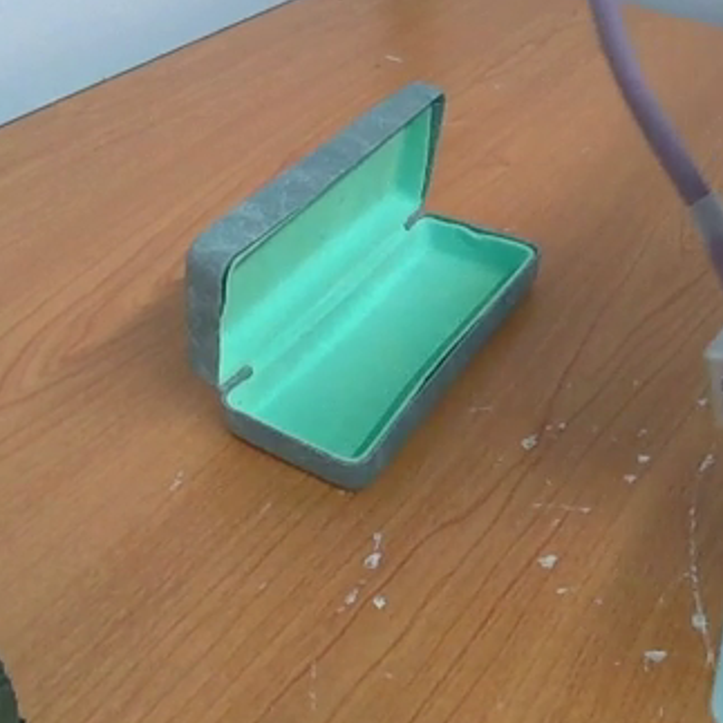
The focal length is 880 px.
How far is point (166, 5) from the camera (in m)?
0.64
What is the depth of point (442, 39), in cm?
64.9
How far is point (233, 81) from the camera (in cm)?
57.9
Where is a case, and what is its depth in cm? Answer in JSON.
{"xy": [343, 303], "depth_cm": 38.5}
